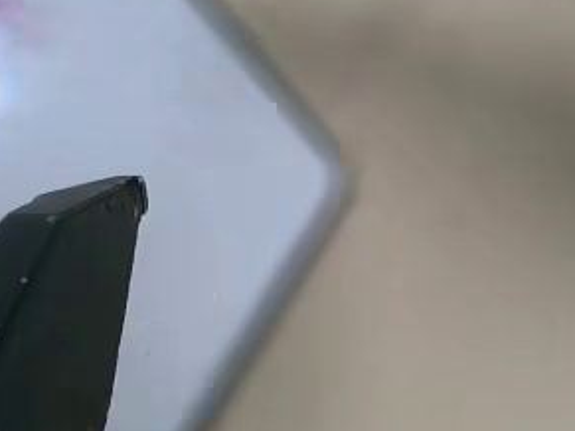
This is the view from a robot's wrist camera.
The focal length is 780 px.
The scene depth at point [85, 392] is 85 millimeters.
Between point [143, 210] and point [85, 392], the distance is 31 millimeters.
Between point [83, 362] and point [143, 210], the one more in the foreground is point [83, 362].
